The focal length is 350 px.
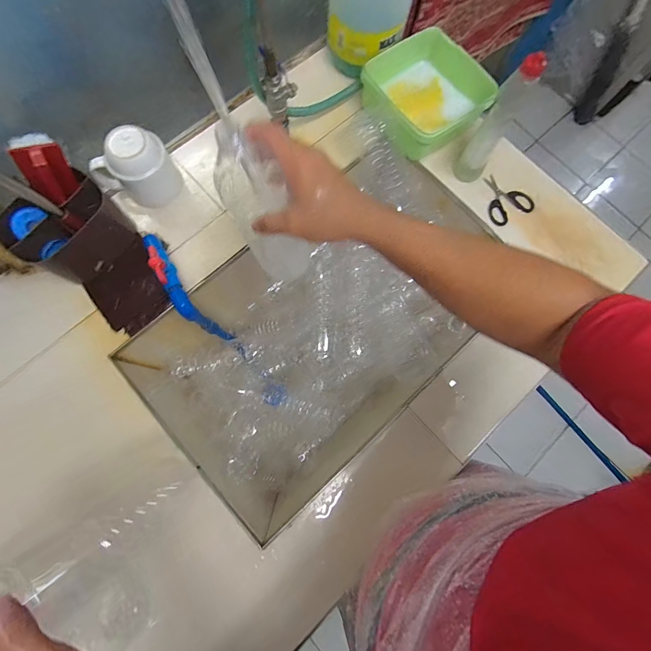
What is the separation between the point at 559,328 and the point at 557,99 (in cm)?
242.3

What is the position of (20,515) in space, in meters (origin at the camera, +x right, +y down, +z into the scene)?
(-0.473, 0.295, 0.542)

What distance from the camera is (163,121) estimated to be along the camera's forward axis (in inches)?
25.09

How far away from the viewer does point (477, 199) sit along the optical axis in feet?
2.246

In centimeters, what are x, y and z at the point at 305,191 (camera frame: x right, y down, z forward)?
(-1.9, -13.0, 33.6)

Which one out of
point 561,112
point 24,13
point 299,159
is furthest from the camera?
point 561,112

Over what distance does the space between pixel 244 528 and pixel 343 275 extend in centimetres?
47.3

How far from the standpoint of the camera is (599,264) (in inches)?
26.60

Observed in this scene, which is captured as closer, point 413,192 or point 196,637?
point 196,637

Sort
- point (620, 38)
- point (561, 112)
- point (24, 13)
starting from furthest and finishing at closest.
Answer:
1. point (561, 112)
2. point (620, 38)
3. point (24, 13)

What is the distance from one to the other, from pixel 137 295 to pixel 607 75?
97.27 inches

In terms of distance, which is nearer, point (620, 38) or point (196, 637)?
point (196, 637)

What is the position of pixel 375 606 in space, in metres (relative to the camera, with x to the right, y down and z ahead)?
(0.048, 0.266, 0.331)

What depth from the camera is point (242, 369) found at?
31.02 inches

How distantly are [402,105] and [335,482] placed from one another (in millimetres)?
729

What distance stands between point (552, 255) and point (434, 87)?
409 mm

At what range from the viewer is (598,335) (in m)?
0.269

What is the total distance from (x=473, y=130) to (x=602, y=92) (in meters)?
1.940

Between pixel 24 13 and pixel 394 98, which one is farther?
pixel 394 98

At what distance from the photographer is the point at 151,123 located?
623 mm

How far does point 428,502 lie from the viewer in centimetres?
40.0

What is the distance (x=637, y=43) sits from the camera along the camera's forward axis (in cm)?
171.2

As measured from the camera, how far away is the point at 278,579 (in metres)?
0.521
